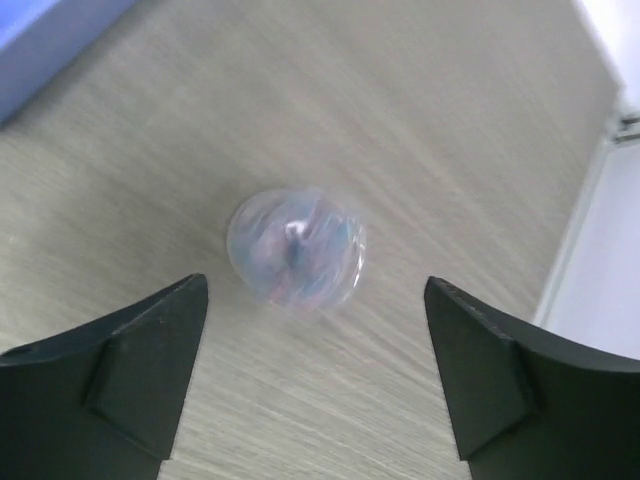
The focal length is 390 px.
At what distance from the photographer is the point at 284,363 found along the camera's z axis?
9.17 inches

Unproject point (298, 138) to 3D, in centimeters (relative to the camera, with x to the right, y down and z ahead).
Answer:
(-1.4, -6.1, 23.7)

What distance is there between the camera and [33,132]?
0.169 meters

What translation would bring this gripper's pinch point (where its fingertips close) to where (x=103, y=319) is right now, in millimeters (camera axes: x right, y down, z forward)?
(-53, 2, -50)

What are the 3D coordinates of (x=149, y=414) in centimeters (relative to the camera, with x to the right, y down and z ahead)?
(-4.5, 4.6, 10.3)

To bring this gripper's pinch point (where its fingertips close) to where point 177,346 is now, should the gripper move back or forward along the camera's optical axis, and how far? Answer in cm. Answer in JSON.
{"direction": "back", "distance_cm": 2.8}

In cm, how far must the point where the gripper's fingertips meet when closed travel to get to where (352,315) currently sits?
11.5

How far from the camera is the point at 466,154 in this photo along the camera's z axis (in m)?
0.314

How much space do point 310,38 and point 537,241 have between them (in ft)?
0.905

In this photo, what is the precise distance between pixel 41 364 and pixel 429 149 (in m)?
0.276

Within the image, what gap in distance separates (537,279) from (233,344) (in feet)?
0.968

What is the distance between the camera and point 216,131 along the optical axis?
21.1 centimetres

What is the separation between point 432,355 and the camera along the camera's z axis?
0.973 ft

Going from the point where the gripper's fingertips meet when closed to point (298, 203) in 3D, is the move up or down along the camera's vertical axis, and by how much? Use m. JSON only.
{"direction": "up", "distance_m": 0.040}

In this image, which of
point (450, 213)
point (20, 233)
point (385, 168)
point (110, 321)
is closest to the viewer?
point (110, 321)

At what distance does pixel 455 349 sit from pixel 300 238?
0.135 metres

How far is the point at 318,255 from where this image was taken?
0.243m

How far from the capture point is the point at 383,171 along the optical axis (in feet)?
0.887

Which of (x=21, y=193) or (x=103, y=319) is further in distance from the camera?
(x=21, y=193)

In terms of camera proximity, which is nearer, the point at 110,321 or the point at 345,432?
the point at 110,321

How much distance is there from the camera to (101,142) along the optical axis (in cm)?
18.3

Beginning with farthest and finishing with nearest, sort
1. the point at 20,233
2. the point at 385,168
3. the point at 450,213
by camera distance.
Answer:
1. the point at 450,213
2. the point at 385,168
3. the point at 20,233

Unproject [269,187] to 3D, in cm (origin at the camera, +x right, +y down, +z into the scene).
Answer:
(-3.0, -3.0, 22.7)

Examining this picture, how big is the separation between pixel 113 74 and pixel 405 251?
206 millimetres

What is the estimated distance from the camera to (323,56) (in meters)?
0.245

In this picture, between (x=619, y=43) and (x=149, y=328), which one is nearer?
(x=149, y=328)

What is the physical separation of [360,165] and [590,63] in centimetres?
33.5
